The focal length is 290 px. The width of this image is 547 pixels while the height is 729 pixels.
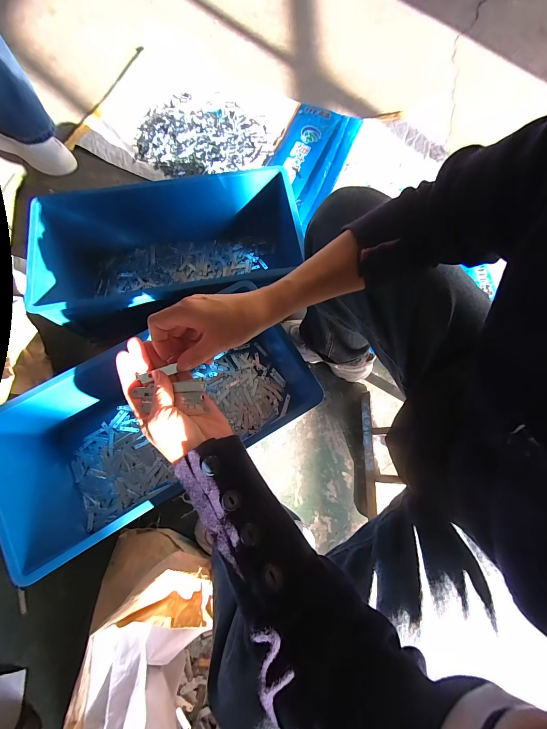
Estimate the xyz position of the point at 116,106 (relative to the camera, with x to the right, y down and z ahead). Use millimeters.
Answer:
(-548, -900, 1004)

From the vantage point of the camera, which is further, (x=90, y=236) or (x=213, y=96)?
(x=213, y=96)

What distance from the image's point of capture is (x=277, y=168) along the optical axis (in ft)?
2.268

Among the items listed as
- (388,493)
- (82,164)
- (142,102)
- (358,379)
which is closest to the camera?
(388,493)

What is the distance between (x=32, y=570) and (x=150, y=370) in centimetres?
46.2

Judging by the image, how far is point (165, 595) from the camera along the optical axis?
43.2 cm

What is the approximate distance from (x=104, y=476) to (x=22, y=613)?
31.3 cm

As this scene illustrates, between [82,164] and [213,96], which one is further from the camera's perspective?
[213,96]

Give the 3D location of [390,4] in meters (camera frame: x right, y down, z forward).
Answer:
(0.493, -1.517, 1.210)

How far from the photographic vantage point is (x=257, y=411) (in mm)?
721

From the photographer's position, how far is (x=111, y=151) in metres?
0.962

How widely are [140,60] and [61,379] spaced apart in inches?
52.84

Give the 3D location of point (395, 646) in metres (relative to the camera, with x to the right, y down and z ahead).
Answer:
(0.083, 0.193, 0.197)

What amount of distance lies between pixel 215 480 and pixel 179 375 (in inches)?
4.50

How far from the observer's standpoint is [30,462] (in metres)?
0.612

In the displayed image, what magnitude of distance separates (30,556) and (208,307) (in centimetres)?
57.6

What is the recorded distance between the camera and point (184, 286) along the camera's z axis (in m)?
0.588

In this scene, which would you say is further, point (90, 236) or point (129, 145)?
point (129, 145)

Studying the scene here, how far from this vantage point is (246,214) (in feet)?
2.640

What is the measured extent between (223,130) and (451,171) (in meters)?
1.055

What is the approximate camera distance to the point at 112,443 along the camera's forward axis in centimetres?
71.2

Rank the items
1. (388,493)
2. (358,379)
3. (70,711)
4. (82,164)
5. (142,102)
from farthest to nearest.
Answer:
1. (142,102)
2. (82,164)
3. (358,379)
4. (388,493)
5. (70,711)

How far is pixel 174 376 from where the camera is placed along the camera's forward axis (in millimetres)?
286
